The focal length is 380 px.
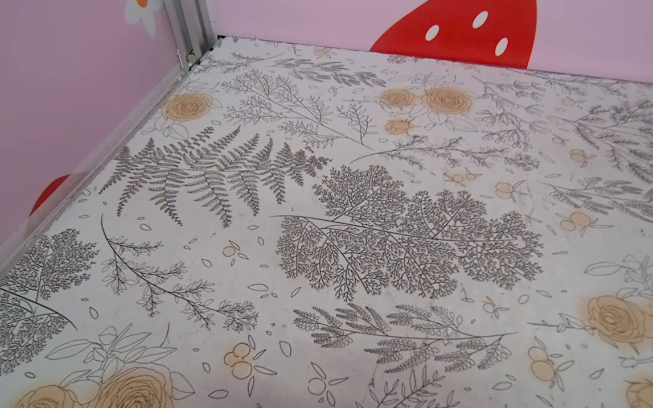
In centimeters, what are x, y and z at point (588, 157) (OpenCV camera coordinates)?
(18.6, -2.9, 27.5)

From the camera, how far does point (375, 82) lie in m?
0.365

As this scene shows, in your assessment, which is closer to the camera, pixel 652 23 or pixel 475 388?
pixel 475 388

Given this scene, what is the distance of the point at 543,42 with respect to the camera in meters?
0.366

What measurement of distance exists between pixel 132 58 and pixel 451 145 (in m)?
0.286

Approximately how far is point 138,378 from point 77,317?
0.180ft

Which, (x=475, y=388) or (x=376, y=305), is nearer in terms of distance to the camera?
(x=475, y=388)

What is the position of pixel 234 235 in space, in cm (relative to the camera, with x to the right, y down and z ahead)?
(-5.7, 2.0, 23.6)

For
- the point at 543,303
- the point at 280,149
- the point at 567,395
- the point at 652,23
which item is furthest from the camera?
the point at 652,23

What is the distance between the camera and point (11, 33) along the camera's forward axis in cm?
28.8

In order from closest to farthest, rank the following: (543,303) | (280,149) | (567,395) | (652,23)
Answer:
1. (567,395)
2. (543,303)
3. (280,149)
4. (652,23)

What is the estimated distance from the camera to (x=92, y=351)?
185mm

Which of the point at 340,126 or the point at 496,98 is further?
the point at 496,98

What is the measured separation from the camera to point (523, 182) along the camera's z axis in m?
0.258

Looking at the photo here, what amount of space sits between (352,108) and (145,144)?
6.57 inches

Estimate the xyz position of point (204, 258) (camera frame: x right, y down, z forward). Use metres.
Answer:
(-0.072, 0.031, 0.225)

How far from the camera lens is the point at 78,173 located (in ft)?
0.965

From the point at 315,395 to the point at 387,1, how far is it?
340 mm

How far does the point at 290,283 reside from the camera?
20.9 cm

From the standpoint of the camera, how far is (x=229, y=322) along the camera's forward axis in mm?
193

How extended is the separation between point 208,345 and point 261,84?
249 millimetres

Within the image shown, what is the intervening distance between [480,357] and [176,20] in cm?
40.8

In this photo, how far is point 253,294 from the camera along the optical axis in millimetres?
205
